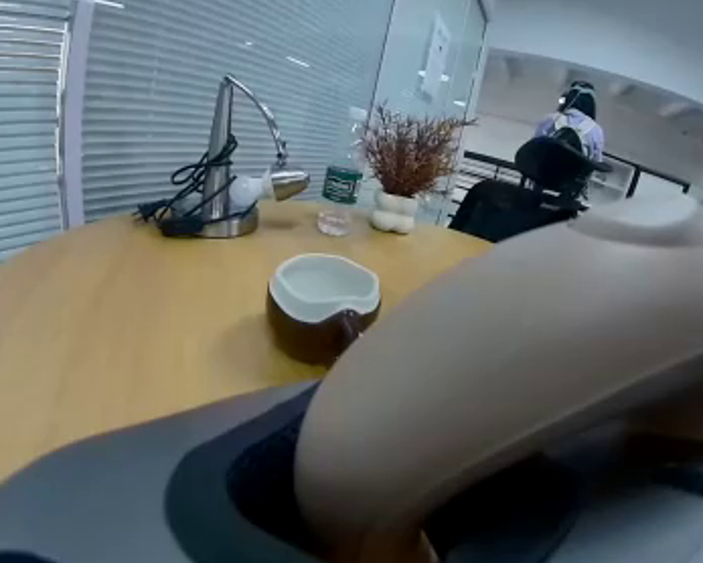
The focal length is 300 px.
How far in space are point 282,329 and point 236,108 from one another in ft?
2.172

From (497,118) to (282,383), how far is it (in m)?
3.740

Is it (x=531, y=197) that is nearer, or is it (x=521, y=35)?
(x=531, y=197)

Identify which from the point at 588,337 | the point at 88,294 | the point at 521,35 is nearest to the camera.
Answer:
the point at 588,337

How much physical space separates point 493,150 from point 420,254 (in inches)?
132.03

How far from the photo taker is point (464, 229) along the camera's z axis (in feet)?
3.083

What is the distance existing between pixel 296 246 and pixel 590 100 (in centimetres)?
208.2

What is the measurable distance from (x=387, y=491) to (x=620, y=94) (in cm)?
407.0

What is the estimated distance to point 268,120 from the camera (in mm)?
434

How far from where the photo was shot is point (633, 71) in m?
1.748

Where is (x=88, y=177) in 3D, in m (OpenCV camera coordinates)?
(-0.500, -0.180, 0.456)

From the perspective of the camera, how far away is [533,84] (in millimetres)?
2577

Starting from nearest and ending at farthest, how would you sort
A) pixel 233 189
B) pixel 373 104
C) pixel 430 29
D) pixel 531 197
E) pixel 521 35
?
pixel 233 189 → pixel 531 197 → pixel 373 104 → pixel 430 29 → pixel 521 35

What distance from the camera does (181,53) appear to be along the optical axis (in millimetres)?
483

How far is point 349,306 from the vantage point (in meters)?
0.229

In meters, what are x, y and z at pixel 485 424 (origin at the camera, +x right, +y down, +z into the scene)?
(0.026, 0.029, 0.055)

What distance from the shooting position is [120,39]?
375mm

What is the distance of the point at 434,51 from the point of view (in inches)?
56.91

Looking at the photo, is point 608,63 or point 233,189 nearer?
point 233,189

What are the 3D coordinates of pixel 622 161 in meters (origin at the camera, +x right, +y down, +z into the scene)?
(2.027, -0.842, 1.681)

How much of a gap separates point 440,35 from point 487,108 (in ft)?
6.242

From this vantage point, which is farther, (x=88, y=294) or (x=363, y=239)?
(x=363, y=239)

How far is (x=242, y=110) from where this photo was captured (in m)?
0.675
